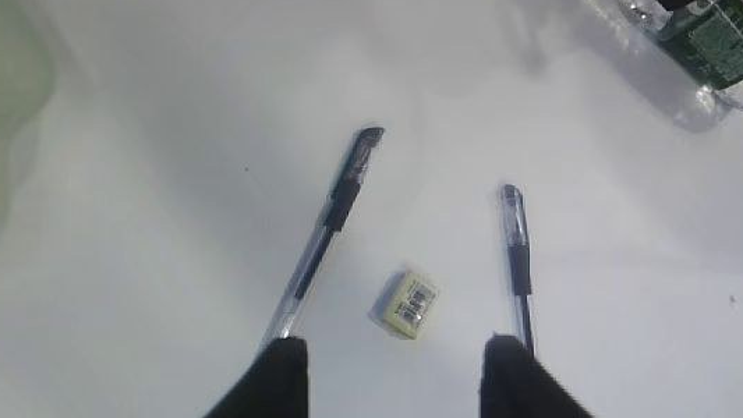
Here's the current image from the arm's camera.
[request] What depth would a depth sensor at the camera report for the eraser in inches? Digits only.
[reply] 14.6
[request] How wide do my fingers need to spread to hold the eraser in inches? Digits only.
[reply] 0.9
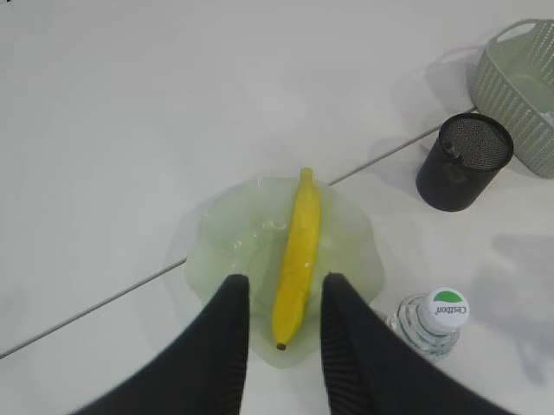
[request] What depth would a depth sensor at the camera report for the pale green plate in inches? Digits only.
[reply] 20.3
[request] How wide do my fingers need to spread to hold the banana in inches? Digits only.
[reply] 1.5
